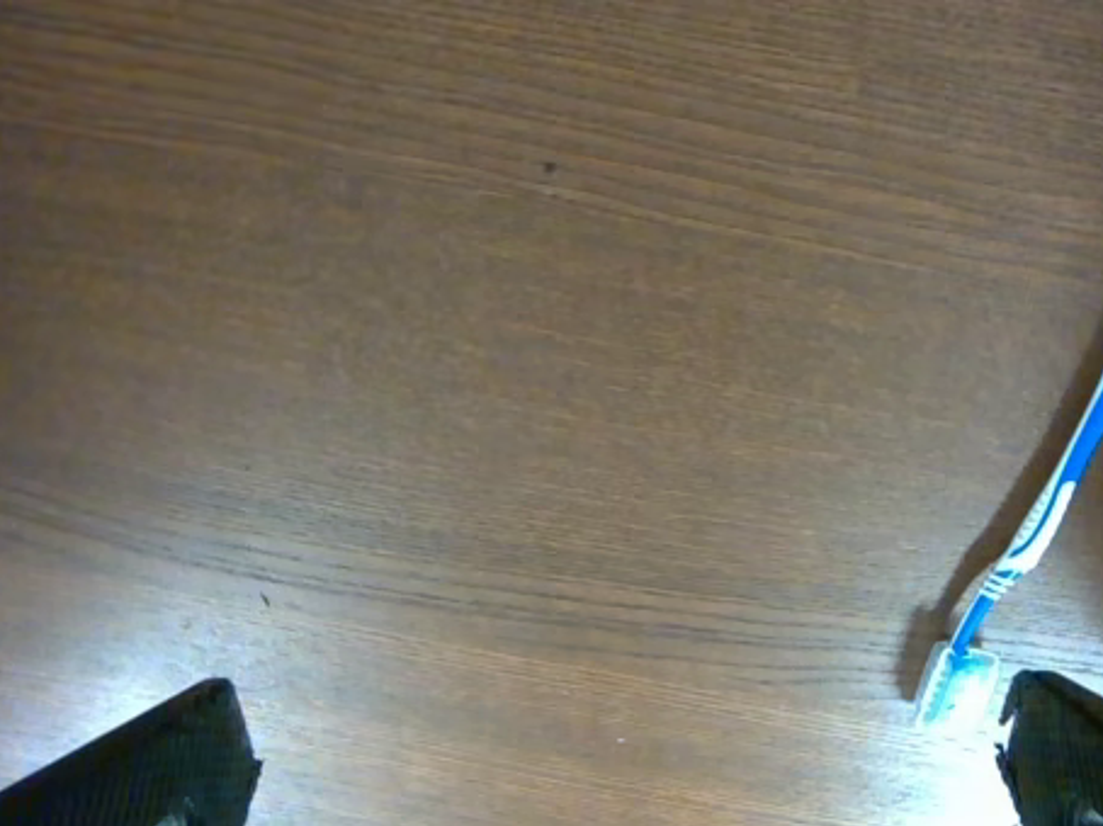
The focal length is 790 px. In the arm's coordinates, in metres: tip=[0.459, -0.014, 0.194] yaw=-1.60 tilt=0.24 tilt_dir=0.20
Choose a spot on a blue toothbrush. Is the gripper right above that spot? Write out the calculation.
Blue toothbrush: at (960, 676)
Going straight down, the gripper lands at: (665, 410)
Gap right in the picture ≈ 0.115 m
Gap up in the picture ≈ -0.099 m
Picture right, in the arm's axes = (cos(yaw), sin(yaw)) = (cos(-1.60), sin(-1.60)) = (-0.029, -1.000)
Picture up, in the arm's axes = (-sin(yaw), cos(yaw)) = (1.000, -0.029)
Move = gap right × picture right + gap up × picture up = 0.115 × (-0.029, -1.000) + (-0.099) × (1.000, -0.029) = (-0.102, -0.112) m
Goal = tip + move = (0.459, -0.014) + (-0.102, -0.112) = (0.357, -0.126) m
Length of the move = √((-0.102)² + (-0.112)²) = 0.151 m
Lined up (within 0.02 m)? 0.151 ≥ 0.02, so no
